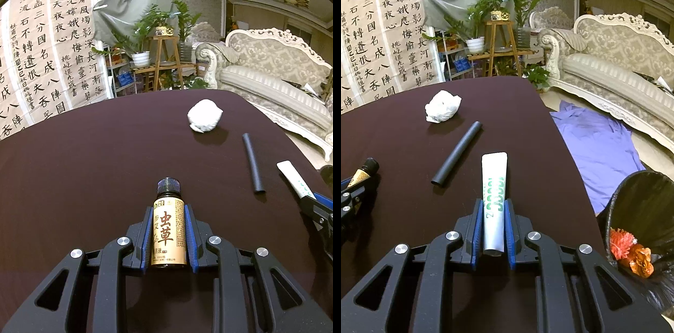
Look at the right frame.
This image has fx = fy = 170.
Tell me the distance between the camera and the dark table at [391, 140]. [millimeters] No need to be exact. 197 millimeters
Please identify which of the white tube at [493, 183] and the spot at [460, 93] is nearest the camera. the white tube at [493, 183]
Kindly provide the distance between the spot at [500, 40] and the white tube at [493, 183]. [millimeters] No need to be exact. 1428 millimeters
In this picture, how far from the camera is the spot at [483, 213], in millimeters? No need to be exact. 112 millimeters
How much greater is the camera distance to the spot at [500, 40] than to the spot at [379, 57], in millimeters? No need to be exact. 462 millimeters
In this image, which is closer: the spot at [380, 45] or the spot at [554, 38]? the spot at [380, 45]
